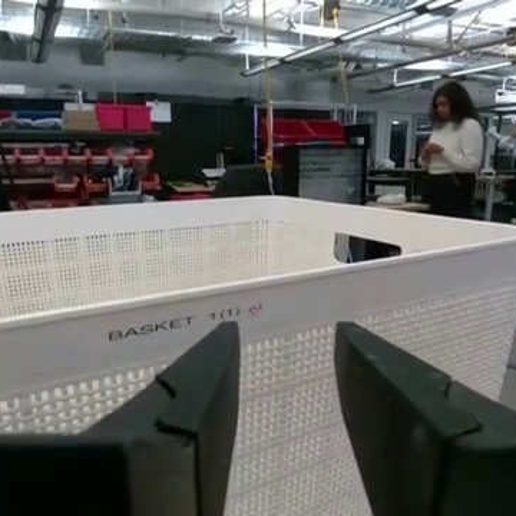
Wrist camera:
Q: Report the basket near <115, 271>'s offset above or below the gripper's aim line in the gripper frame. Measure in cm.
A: down by 10.5 cm
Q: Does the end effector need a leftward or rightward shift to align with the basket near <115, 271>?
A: left
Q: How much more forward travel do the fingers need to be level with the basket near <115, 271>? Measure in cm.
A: about 29.9 cm
